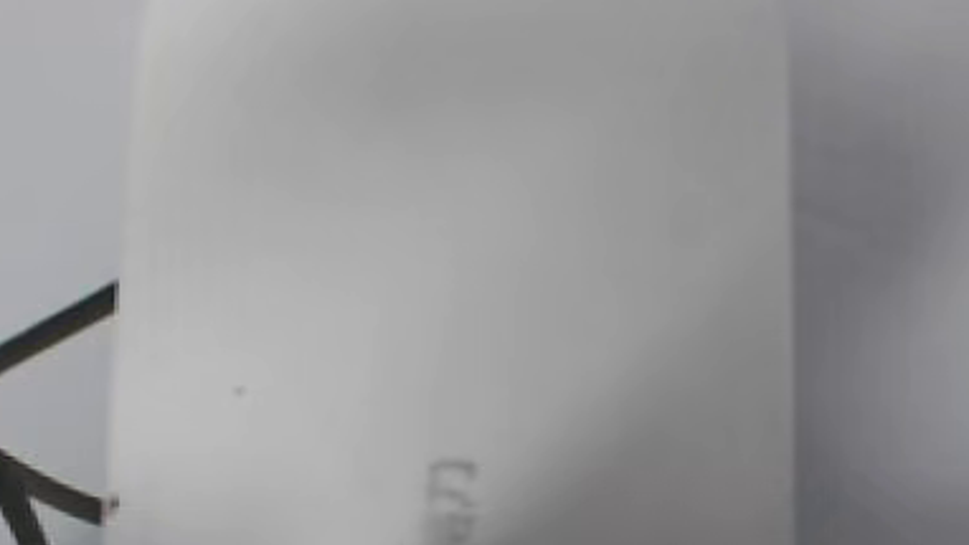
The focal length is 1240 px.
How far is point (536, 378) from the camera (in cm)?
10.6
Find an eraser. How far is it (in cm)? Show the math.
Position in the image: (445, 455)
Endpoints: (111, 464), (793, 469)
Size in the image = √((793 − 111)² + (469 − 464)²) = 682 px
True size ≈ 5.8 cm
Depth = focal length × true size ÷ size in the image = 1240 × 5.8 ÷ 682 = 10.5 cm
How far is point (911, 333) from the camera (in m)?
0.161
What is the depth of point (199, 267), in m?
0.108
